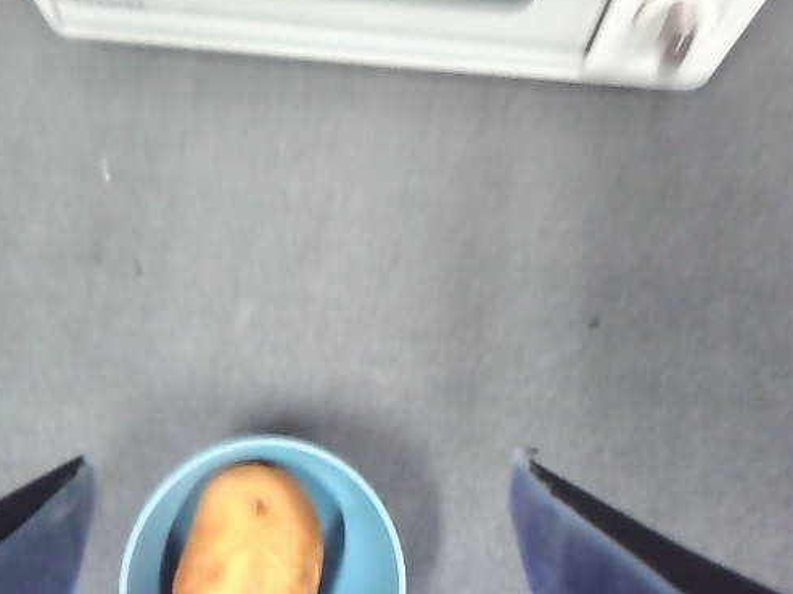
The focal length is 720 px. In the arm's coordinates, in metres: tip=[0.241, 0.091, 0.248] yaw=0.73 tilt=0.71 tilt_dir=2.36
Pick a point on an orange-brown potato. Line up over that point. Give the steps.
Orange-brown potato: pixel (250, 573)
Spot straight below the gripper: (332, 545)
Gap right in the image ≈ -0.033 m
Gap up in the image ≈ -0.014 m
Image right, in the arm's axes = (cos(yaw), sin(yaw)) = (cos(0.73), sin(0.73)) = (0.745, 0.667)
Image up, in the arm's axes = (-sin(yaw), cos(yaw)) = (-0.667, 0.745)
Move = gap right · image right + gap up · image up = -0.033 · (0.745, 0.667) + (-0.014) · (-0.667, 0.745) = (-0.015, -0.032) m
Target = tip + move = (0.241, 0.091) + (-0.015, -0.032) = (0.226, 0.059) m
Length of the move = √((-0.015)² + (-0.032)²) = 0.035 m
Lined up before the move (within 0.02 m)? 0.035 ≥ 0.02, so no
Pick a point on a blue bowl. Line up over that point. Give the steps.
Blue bowl: pixel (369, 593)
Spot straight below the gripper: (332, 545)
Gap right in the image ≈ 0.017 m
Gap up in the image ≈ -0.021 m
Image right, in the arm's axes = (cos(yaw), sin(yaw)) = (cos(0.73), sin(0.73)) = (0.745, 0.667)
Image up, in the arm's axes = (-sin(yaw), cos(yaw)) = (-0.667, 0.745)
Move = gap right · image right + gap up · image up = 0.017 · (0.745, 0.667) + (-0.021) · (-0.667, 0.745) = (0.027, -0.004) m
Target = tip + move = (0.241, 0.091) + (0.027, -0.004) = (0.268, 0.087) m
Length of the move = √(0.027² + (-0.004)²) = 0.027 m
Lined up before the move (within 0.02 m)? 0.027 ≥ 0.02, so no
